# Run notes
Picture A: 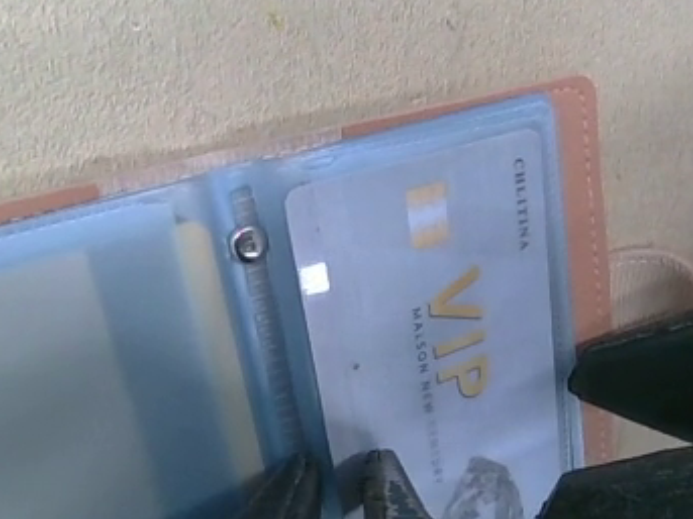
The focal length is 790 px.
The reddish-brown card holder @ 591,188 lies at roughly 17 centimetres from the camera.
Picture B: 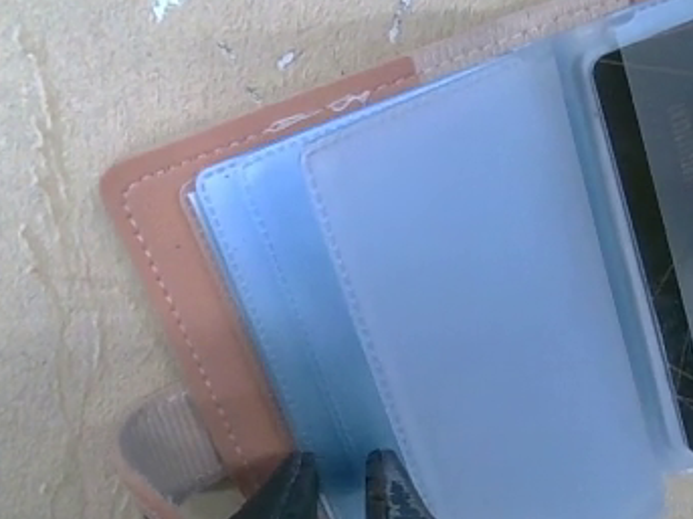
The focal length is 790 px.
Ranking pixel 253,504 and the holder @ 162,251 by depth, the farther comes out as the holder @ 162,251.
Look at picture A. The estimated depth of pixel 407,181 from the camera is 14 centimetres.
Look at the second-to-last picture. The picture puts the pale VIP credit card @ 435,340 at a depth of 15 centimetres.
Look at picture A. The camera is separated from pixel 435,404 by 15 centimetres.
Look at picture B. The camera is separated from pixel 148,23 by 14 centimetres.
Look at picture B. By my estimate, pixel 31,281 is 14 centimetres from the camera.
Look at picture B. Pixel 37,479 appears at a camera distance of 15 centimetres.
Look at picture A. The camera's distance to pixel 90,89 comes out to 13 centimetres.
